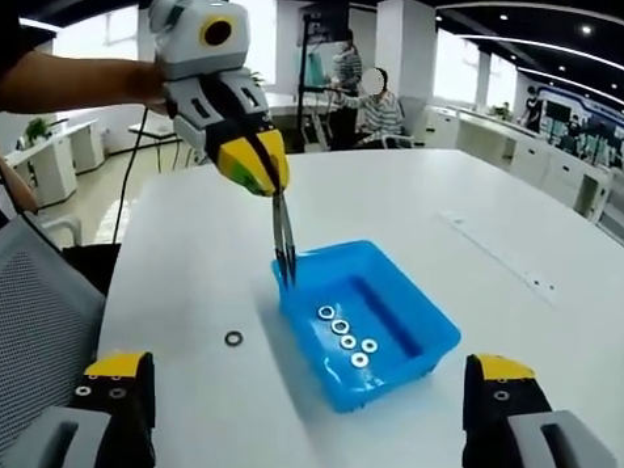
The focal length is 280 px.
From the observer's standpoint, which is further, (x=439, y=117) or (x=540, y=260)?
(x=439, y=117)

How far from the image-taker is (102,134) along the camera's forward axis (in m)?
3.24

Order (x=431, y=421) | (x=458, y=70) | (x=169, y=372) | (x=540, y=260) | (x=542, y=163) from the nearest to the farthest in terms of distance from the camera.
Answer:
(x=431, y=421), (x=169, y=372), (x=540, y=260), (x=542, y=163), (x=458, y=70)

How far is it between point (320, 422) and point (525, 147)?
8.839ft

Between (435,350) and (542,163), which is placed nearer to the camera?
(435,350)

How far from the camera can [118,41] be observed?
2.62 metres

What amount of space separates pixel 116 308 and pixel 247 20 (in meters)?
0.34

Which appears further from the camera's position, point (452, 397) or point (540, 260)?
point (540, 260)

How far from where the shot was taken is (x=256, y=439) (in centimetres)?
17.2

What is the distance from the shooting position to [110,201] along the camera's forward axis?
2.17 meters

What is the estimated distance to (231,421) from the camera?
0.18 m

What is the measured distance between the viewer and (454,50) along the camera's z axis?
3931 mm

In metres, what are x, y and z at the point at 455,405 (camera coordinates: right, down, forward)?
(0.131, 0.157, 0.193)

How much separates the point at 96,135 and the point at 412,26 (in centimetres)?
496.7

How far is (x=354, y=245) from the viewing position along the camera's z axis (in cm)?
32.3

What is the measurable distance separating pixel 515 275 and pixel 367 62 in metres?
4.75

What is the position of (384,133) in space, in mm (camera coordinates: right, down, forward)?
(606, -842, 2151)

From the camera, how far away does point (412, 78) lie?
361.8 cm

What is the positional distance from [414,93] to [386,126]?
2324 mm

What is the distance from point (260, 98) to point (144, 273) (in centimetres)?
27.9

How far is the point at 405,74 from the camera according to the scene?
3547 mm

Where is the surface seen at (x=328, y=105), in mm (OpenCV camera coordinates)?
(135, -1063, 2120)

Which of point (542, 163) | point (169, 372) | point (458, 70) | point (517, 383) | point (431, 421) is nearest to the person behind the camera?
point (517, 383)
